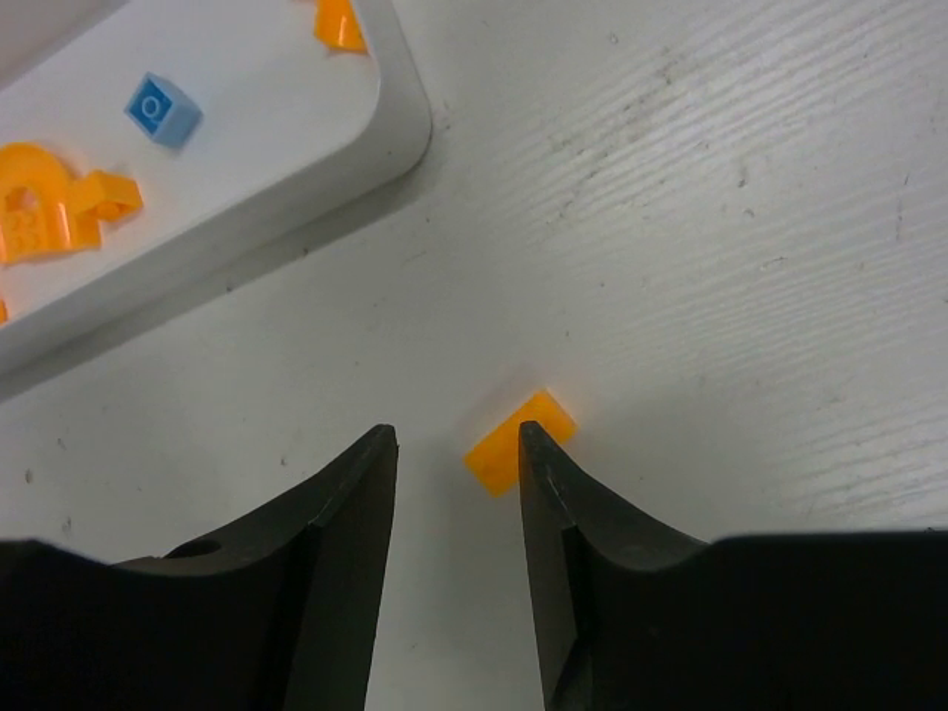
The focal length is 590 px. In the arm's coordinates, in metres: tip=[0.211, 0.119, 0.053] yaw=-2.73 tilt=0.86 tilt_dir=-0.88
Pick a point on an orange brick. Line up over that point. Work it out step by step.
Orange brick: pixel (492, 459)
Where the gripper would land: (493, 415)
Error right in the picture ≈ 0.001 m
Error up in the picture ≈ -0.012 m
Picture right, in the arm's axes = (cos(yaw), sin(yaw)) = (cos(-2.73), sin(-2.73)) = (-0.916, -0.400)
Picture up, in the arm's axes = (-sin(yaw), cos(yaw)) = (0.400, -0.916)
Move = error right × picture right + error up × picture up = 0.001 × (-0.916, -0.400) + (-0.012) × (0.400, -0.916) = (-0.006, 0.011) m
Target = tip + move = (0.211, 0.119) + (-0.006, 0.011) = (0.205, 0.130) m
Length of the move = √((-0.006)² + 0.011²) = 0.013 m
Lined up to begin with (within 0.02 m)? 0.013 < 0.02, so yes
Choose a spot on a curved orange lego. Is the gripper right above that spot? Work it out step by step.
Curved orange lego: pixel (51, 211)
Where the gripper would land: (493, 415)
Error right in the picture ≈ -0.159 m
Error up in the picture ≈ 0.071 m
Picture right, in the arm's axes = (cos(yaw), sin(yaw)) = (cos(-2.73), sin(-2.73)) = (-0.916, -0.400)
Picture up, in the arm's axes = (-sin(yaw), cos(yaw)) = (0.400, -0.916)
Move = error right × picture right + error up × picture up = -0.159 × (-0.916, -0.400) + 0.071 × (0.400, -0.916) = (0.174, -0.001) m
Target = tip + move = (0.211, 0.119) + (0.174, -0.001) = (0.385, 0.118) m
Length of the move = √(0.174² + (-0.001)²) = 0.174 m
Lined up (within 0.02 m)? 0.174 ≥ 0.02, so no
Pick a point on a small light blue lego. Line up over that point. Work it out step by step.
Small light blue lego: pixel (159, 107)
Where the gripper would land: (493, 415)
Error right in the picture ≈ -0.105 m
Error up in the picture ≈ 0.098 m
Picture right, in the arm's axes = (cos(yaw), sin(yaw)) = (cos(-2.73), sin(-2.73)) = (-0.916, -0.400)
Picture up, in the arm's axes = (-sin(yaw), cos(yaw)) = (0.400, -0.916)
Move = error right × picture right + error up × picture up = -0.105 × (-0.916, -0.400) + 0.098 × (0.400, -0.916) = (0.135, -0.048) m
Target = tip + move = (0.211, 0.119) + (0.135, -0.048) = (0.346, 0.071) m
Length of the move = √(0.135² + (-0.048)²) = 0.143 m
Lined up to begin with (within 0.02 m)? 0.143 ≥ 0.02, so no
